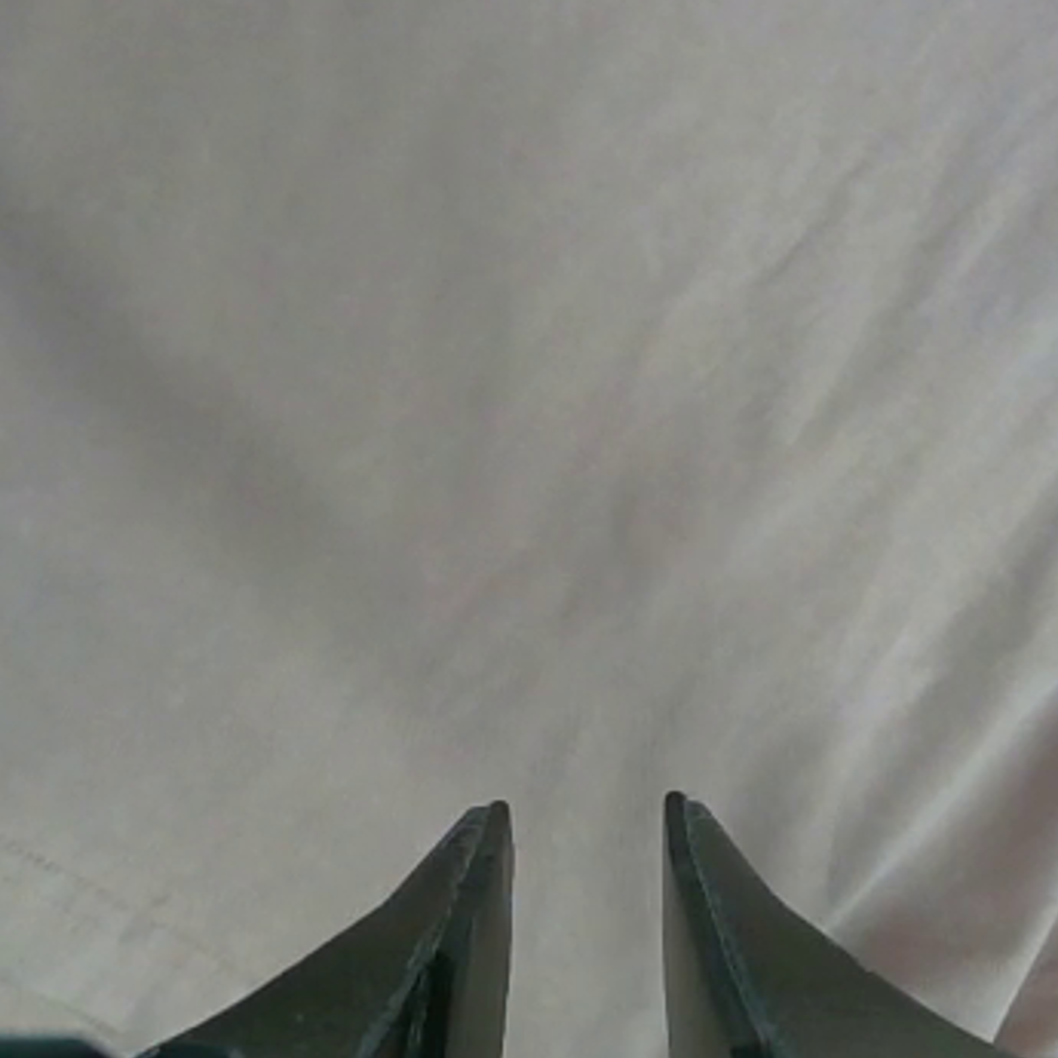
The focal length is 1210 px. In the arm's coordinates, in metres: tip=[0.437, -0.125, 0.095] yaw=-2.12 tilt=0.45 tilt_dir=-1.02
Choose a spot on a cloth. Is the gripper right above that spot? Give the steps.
Cloth: at (225, 412)
Where the gripper would land: (489, 573)
Offset right in the image ~ -0.041 m
Offset up in the image ~ 0.033 m
Image right, in the arm's axes = (cos(yaw), sin(yaw)) = (cos(-2.12), sin(-2.12)) = (-0.522, -0.853)
Image up, in the arm's axes = (-sin(yaw), cos(yaw)) = (0.853, -0.522)
Move = offset right * image right + offset up * image up = -0.041 * (-0.522, -0.853) + 0.033 * (0.853, -0.522) = (0.050, 0.018) m
New position = tip + move = (0.437, -0.125) + (0.050, 0.018) = (0.487, -0.107) m
Length of the move = sqrt(0.050**2 + 0.018**2) = 0.053 m
Lined up (within 0.02 m)? 0.053 >= 0.02, so no
